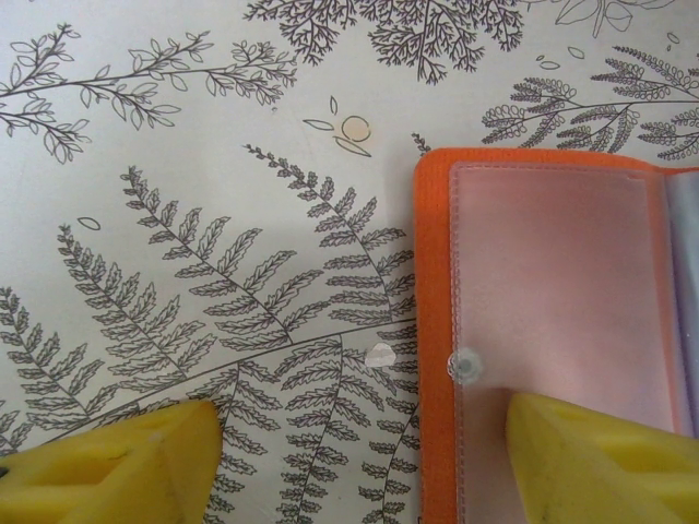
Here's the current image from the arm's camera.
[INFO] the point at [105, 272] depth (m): 0.097
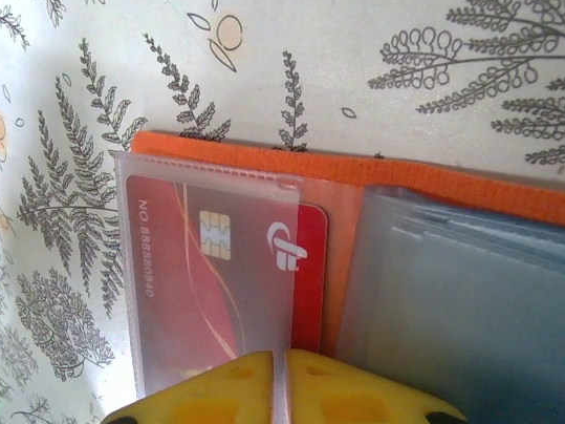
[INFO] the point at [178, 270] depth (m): 0.105
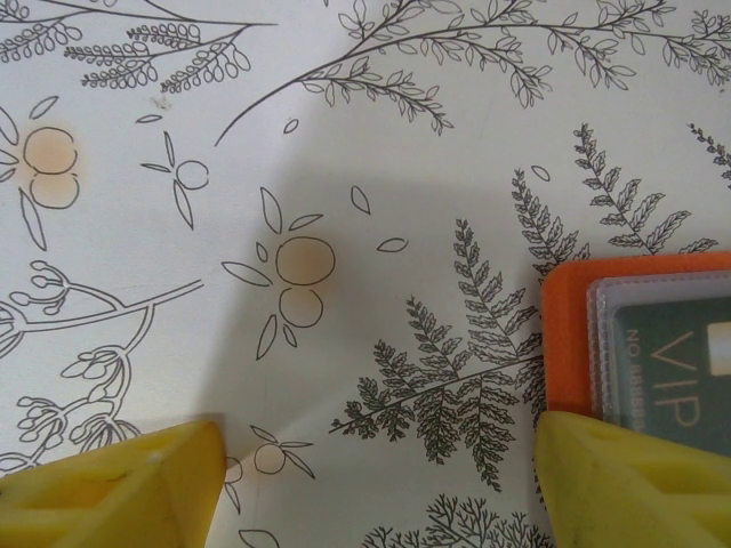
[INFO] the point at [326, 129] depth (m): 0.099
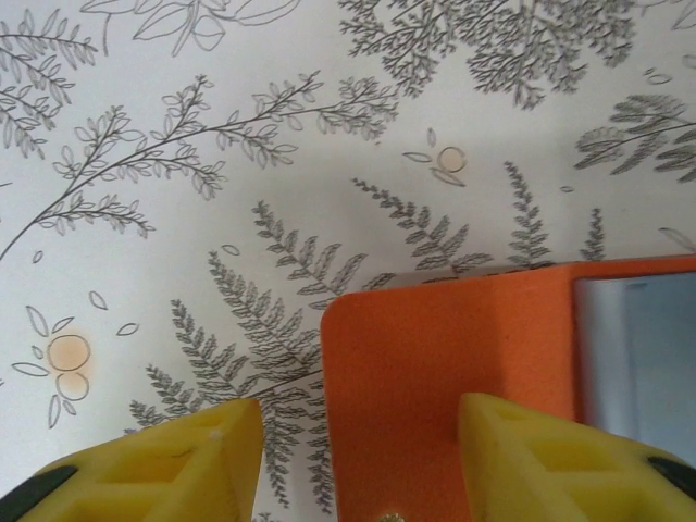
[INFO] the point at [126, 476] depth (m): 0.068
